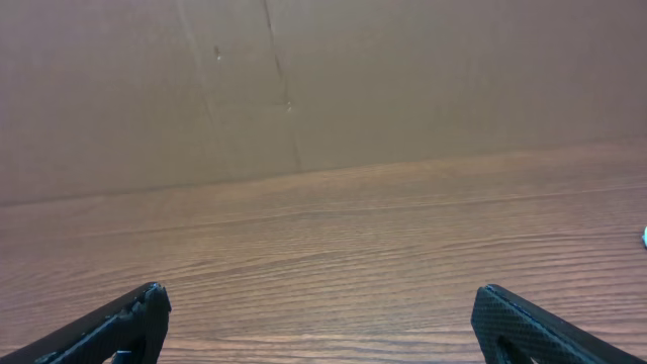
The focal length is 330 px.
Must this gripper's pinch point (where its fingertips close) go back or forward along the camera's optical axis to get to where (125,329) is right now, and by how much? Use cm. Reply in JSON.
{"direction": "back", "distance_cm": 2.0}

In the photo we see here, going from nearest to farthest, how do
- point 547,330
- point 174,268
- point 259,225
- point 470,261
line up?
1. point 547,330
2. point 470,261
3. point 174,268
4. point 259,225

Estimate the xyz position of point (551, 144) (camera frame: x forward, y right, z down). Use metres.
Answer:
(0.584, 0.414, -0.066)

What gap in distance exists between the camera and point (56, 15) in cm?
55.0

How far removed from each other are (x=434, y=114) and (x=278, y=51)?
0.29 meters

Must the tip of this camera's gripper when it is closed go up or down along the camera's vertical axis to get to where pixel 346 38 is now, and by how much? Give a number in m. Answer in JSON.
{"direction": "up", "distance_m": 0.267}

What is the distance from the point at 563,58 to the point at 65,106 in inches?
35.10

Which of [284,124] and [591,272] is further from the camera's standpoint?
[284,124]

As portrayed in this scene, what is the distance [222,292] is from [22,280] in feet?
1.08

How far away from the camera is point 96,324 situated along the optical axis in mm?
67

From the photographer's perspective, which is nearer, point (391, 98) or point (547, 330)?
point (547, 330)

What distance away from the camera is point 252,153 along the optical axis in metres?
0.64

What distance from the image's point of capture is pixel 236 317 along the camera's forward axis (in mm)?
339

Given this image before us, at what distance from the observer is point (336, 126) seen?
603 mm

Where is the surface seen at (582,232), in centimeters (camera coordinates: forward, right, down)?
(36.9, 29.8, 5.8)

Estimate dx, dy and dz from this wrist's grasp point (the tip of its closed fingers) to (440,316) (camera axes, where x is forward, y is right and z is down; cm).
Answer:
(20.6, 11.0, 9.1)

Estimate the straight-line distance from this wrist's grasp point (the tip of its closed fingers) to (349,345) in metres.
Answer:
0.23

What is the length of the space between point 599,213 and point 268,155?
1.678ft

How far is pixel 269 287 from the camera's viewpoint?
372mm

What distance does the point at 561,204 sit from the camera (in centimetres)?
42.1

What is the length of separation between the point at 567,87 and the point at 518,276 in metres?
0.40

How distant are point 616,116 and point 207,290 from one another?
0.70m

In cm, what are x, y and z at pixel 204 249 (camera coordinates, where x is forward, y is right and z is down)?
(46.3, -16.4, 9.7)

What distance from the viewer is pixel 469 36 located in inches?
20.51

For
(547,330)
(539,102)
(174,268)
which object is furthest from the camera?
(539,102)

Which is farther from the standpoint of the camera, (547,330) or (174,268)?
(174,268)

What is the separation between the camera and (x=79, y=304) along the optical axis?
398 millimetres
